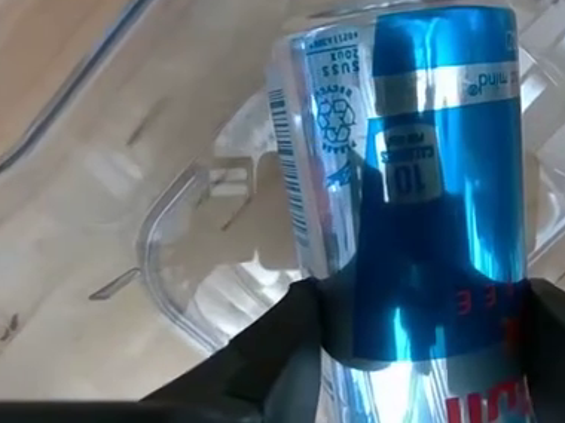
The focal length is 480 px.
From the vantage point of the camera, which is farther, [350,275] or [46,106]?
[46,106]

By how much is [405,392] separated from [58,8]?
121 millimetres

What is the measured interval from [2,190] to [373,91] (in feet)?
0.36

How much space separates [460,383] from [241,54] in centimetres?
9.3

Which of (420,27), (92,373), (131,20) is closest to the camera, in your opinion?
(420,27)

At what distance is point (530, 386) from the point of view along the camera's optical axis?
0.08 meters

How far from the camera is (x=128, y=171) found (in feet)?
0.45

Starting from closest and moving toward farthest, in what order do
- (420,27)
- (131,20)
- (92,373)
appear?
(420,27) < (131,20) < (92,373)

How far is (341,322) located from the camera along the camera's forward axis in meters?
0.09

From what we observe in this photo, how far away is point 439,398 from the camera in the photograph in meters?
0.09

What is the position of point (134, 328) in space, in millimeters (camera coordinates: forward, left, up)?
(146, 42, -34)

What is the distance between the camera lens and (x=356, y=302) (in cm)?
8.9

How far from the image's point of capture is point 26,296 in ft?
0.48

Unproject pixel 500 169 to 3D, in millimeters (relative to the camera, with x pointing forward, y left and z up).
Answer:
(82, -39, 8)

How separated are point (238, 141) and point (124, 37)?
0.04 meters

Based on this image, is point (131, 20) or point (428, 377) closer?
point (428, 377)

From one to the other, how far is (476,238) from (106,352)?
11.4 cm

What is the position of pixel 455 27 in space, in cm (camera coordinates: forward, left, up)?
(7.7, -2.9, 3.1)

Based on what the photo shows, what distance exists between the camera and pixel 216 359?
0.07 meters

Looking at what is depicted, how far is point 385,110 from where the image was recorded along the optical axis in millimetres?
81

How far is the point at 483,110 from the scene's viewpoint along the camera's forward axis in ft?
0.26

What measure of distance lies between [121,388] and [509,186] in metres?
0.12

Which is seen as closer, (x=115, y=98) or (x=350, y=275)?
(x=350, y=275)
